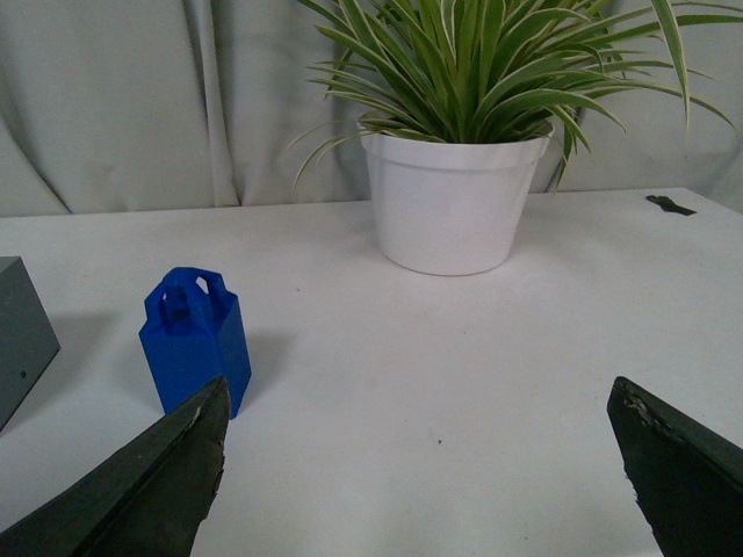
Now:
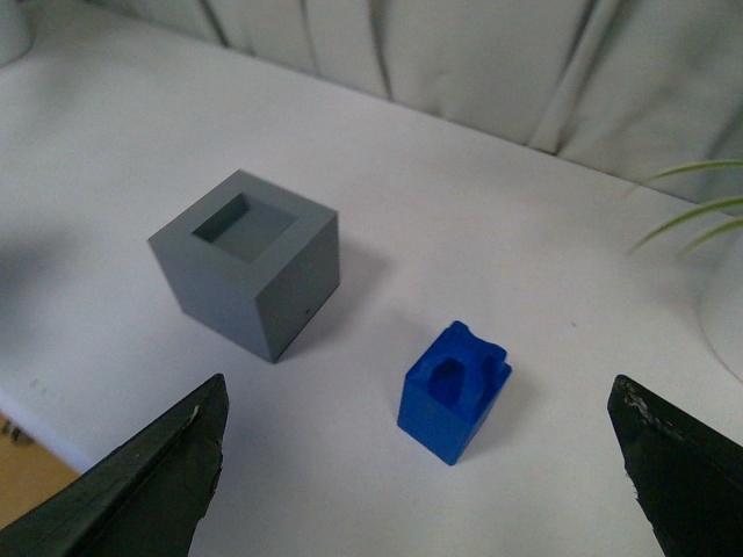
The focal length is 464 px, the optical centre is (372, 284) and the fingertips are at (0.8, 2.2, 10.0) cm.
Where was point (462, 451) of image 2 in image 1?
[240, 401]
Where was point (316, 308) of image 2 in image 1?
[36, 372]
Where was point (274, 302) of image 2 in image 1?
out of view
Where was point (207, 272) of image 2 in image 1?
out of view
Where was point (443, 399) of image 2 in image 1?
[182, 332]
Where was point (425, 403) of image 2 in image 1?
[169, 349]
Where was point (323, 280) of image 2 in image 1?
[31, 335]
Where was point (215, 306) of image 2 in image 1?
out of view
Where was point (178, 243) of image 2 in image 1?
out of view
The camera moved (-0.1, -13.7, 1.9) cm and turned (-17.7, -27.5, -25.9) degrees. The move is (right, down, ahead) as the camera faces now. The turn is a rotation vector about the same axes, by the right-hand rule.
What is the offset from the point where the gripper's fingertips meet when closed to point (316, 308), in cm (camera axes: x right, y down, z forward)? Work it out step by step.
Same point in image 1: (36, 372)
Lens distortion: small
With the camera's turn undone = (36, 372) rotated by (17.7, 27.5, 25.9) degrees = (320, 141)
Shift in y = 141 - 308 = -167 px
Pixels from centre = 141 - 284 = -143 px
Depth = (focal length × move down - pixels from centre × move ahead) / shift = (464 × (-13.7) - (-143) × 1.9) / (-167) = (-6356.8 - (-271.7)) / (-167) = -6085.1 / (-167) = 36.4 cm
Right of the camera = (x - centre x) × depth / focal length = (316 - 372) × 36.4 / 464 = -4.4 cm
Down from the camera = (y - centre y) × depth / focal length = (308 - 284) × 36.4 / 464 = 1.9 cm
From the fingertips = (right, down, depth) - fingertips = (-4.4, 1.9, 36.4) - (0.8, 2.2, 10.0) = (-5.2, -0.3, 26.4) cm
Between the fingers? no
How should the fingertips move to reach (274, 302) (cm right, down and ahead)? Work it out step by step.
Same point in image 1: out of view, so can't triangulate
Depth by eye ≈ 29.3 cm
Right of the camera = (x - centre x) × depth / focal length = (274 - 372) × 29.3 / 464 = -6.2 cm
Down from the camera = (y - centre y) × depth / focal length = (302 - 284) × 29.3 / 464 = 1.1 cm
From the fingertips = (right, down, depth) - fingertips = (-6.2, 1.1, 29.3) - (0.8, 2.2, 10.0) = (-7.0, -1.1, 19.3) cm
Between the fingers? no
